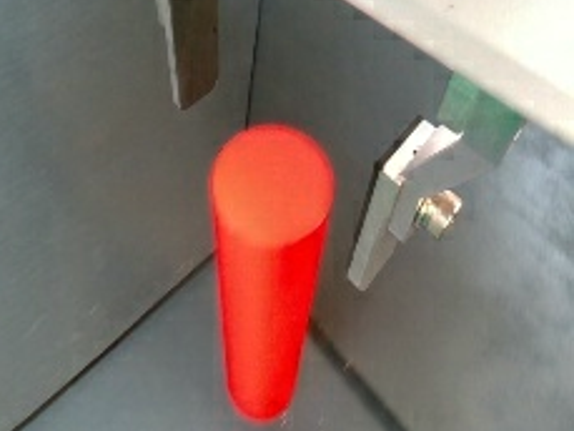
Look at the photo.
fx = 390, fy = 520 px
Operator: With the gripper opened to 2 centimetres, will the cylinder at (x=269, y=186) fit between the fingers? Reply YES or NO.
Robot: NO.
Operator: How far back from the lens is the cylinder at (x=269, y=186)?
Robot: I'd say 6.2 inches.
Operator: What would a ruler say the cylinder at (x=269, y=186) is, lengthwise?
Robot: About 5.9 inches, I think.
